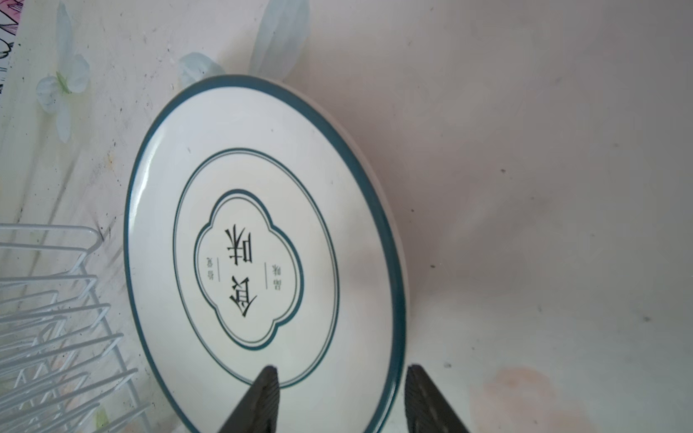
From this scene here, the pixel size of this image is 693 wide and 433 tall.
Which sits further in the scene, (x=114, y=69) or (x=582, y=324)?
(x=114, y=69)

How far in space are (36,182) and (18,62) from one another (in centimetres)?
12.4

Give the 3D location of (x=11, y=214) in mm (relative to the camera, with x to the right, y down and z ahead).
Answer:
(-443, -3, 361)

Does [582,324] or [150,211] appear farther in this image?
[150,211]

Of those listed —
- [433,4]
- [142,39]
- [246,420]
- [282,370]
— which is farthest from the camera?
[142,39]

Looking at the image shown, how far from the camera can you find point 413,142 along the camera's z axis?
0.118 meters

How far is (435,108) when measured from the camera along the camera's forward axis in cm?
11.3

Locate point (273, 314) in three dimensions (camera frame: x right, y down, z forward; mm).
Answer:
(-37, 46, 138)

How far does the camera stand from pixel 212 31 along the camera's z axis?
0.544ft

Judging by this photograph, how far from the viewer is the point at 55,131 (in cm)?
27.7

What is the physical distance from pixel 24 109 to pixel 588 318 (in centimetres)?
51.1

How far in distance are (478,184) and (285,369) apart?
0.119m

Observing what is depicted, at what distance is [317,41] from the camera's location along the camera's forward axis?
135 millimetres

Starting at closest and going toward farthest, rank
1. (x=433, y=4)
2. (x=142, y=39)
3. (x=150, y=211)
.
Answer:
1. (x=433, y=4)
2. (x=150, y=211)
3. (x=142, y=39)

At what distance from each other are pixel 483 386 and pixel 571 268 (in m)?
0.054

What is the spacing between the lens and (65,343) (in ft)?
1.028

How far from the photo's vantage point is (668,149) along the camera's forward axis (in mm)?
85

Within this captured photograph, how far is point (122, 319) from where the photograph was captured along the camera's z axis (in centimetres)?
24.5

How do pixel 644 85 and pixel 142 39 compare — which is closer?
pixel 644 85

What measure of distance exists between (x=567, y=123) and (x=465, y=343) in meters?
0.084

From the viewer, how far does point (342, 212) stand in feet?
0.361

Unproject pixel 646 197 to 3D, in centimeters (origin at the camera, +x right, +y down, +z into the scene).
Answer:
(9.2, -0.5, 8.7)
